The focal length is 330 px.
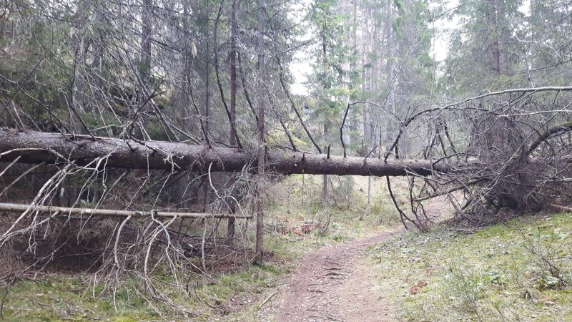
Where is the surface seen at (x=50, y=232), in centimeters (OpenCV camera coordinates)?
(-442, 133, 628)

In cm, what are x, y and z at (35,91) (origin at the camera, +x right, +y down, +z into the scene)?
(-477, -131, 638)

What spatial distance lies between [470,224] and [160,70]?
9609 millimetres

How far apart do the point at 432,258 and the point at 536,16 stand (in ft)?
29.1

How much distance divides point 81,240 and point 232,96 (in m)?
4.72

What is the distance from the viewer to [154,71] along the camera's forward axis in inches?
344

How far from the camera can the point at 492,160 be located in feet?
29.4

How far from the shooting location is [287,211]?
14.9 meters

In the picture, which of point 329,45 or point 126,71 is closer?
point 126,71

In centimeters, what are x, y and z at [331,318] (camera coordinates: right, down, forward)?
(74, 254, 543)

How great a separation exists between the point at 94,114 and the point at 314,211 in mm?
10535

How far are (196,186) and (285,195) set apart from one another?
2.83 m

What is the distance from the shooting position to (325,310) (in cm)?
585

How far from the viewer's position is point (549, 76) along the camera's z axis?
377 inches

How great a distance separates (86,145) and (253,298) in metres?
4.33

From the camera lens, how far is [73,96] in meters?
5.96

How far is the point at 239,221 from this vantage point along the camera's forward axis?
10609 millimetres

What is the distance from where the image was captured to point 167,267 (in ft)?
22.9

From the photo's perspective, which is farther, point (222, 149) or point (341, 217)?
point (341, 217)

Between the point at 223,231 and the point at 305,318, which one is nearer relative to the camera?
the point at 305,318

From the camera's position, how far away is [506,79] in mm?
10477

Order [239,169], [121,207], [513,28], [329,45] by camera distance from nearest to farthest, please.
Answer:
[121,207]
[239,169]
[513,28]
[329,45]

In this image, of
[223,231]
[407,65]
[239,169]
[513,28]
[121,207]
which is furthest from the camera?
[407,65]
